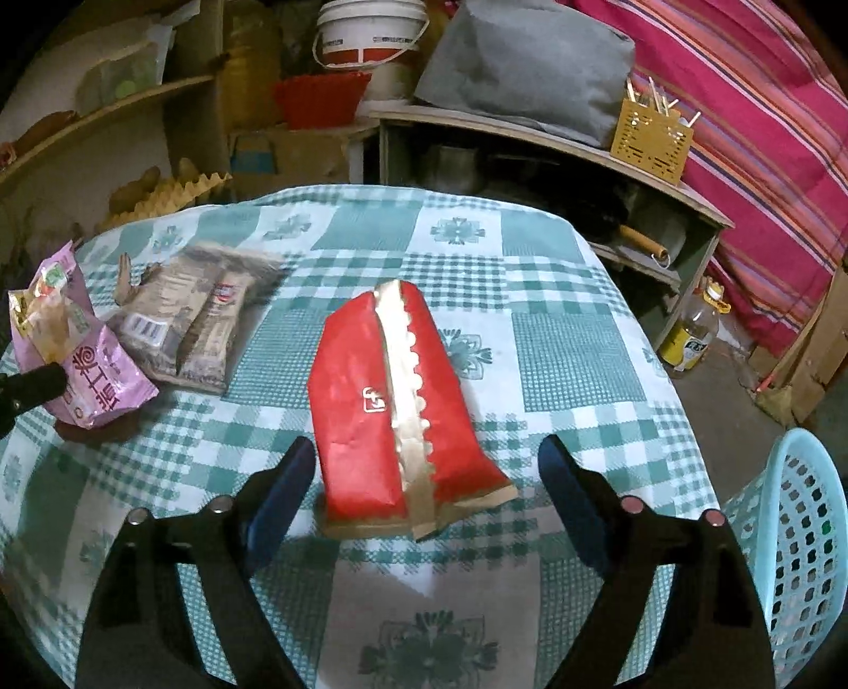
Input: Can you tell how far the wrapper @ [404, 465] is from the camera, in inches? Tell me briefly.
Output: Around 4.1 in.
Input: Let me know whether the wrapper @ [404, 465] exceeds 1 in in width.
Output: yes
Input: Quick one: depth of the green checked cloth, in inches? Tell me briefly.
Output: About 3.7 in.
